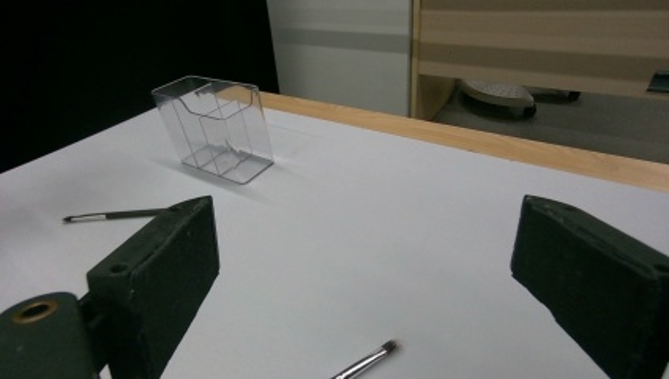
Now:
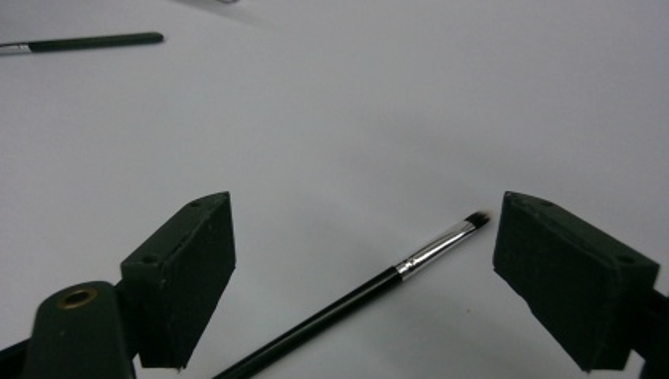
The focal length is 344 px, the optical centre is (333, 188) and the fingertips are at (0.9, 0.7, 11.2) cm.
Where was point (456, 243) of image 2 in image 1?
[374, 362]
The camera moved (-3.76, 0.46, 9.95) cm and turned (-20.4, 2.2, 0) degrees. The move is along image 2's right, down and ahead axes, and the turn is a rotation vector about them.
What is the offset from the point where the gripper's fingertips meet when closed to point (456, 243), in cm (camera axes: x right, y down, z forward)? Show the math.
Match in image 1: (374, 362)
Lens distortion: small
Without the rotation = (374, 362) rotated by (20.4, -2.2, 0) degrees = (357, 226)
Shift in x = 357 - 456 = -99 px
Pixels from centre = 357 - 333 = 24 px
Depth = (focal length × move right - pixels from centre × move ahead) / shift = (344 × (-3.76) - 24 × 9.95) / (-99) = (-1293.44 - 238.8) / (-99) = -1532.24 / (-99) = 15.5 cm
Right of the camera = (x - centre x) × depth / focal length = (456 - 333) × 15.5 / 344 = 5.5 cm
Down from the camera = (y - centre y) × depth / focal length = (243 - 188) × 15.5 / 344 = 2.5 cm
From the fingertips = (right, down, depth) - fingertips = (5.5, 2.5, 15.5) - (0.9, 0.7, 11.2) = (4.6, 1.8, 4.3) cm
Between the fingers? no
